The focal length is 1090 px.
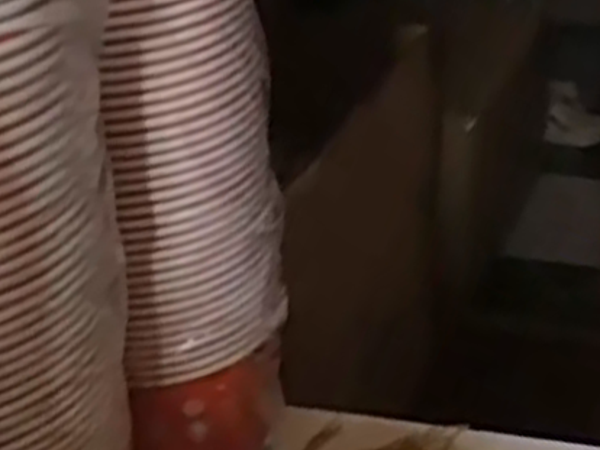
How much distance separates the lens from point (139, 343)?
0.684 m

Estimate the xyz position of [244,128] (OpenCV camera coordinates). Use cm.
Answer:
(-3.3, -5.8, 65.6)

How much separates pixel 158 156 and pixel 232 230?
7.5cm

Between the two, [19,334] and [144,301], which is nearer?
[19,334]

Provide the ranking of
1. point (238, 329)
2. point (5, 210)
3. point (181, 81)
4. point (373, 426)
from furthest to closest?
point (373, 426) > point (238, 329) > point (181, 81) > point (5, 210)

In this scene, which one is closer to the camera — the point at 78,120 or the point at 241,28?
the point at 78,120

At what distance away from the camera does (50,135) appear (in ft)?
1.658

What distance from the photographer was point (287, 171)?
7.071ft

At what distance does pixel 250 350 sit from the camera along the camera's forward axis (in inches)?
28.42

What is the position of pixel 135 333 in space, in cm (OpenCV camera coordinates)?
(-10.0, 6.6, 68.0)

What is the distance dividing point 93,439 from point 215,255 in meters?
0.138

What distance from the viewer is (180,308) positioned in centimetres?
68.6

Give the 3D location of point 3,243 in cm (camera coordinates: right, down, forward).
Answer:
(-13.1, 0.8, 49.8)

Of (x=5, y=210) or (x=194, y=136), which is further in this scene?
(x=194, y=136)

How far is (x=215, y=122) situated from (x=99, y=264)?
0.117 metres

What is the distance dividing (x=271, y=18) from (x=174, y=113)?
1466 mm

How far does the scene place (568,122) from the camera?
8.524 ft

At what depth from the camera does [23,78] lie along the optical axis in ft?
1.593

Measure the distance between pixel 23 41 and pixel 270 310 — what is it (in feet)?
0.976

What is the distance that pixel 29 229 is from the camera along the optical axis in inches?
19.98

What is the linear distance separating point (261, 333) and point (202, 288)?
0.060 meters

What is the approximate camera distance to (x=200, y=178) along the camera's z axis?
0.650m

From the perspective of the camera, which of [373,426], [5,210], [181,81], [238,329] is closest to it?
[5,210]
